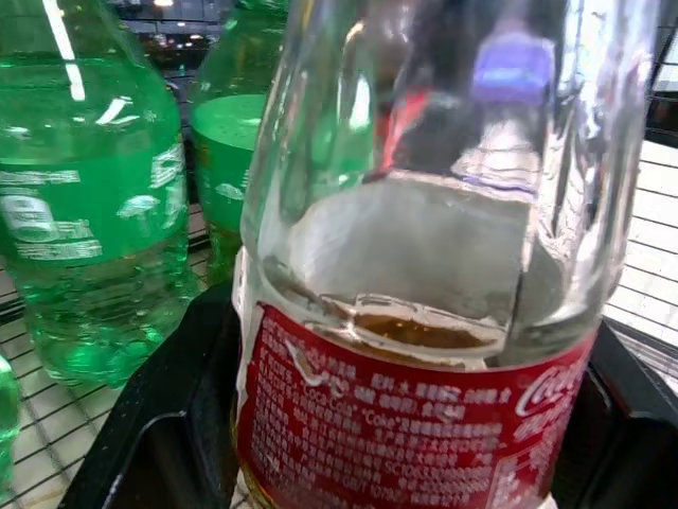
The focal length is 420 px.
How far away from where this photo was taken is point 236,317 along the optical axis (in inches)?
2.82

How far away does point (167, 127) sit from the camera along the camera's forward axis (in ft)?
0.448

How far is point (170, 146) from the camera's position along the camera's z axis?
13.9cm

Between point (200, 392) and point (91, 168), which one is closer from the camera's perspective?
point (200, 392)

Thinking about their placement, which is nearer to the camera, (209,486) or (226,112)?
(209,486)

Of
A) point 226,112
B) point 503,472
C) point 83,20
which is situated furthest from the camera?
point 226,112

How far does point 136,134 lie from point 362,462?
11.5 centimetres

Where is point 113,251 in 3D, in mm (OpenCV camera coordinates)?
(-75, -1, 138)

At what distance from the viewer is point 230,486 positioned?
0.070 m

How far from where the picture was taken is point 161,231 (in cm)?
14.6

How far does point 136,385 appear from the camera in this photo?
0.199ft

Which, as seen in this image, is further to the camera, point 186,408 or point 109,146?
point 109,146

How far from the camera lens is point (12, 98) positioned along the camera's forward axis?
0.111 m

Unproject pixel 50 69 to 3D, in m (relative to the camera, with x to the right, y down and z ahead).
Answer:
(-0.079, -0.051, 0.113)

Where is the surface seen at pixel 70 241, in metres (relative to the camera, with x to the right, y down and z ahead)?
(-0.084, -0.004, 0.128)

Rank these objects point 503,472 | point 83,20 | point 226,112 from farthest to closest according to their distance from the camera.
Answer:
point 226,112 → point 83,20 → point 503,472

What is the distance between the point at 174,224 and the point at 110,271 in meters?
0.027

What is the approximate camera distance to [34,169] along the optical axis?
0.115m

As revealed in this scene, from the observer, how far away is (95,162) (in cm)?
12.0

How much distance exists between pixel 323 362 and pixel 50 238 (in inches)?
4.46

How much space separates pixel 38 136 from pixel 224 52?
71 millimetres

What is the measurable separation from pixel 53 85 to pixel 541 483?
5.67 inches
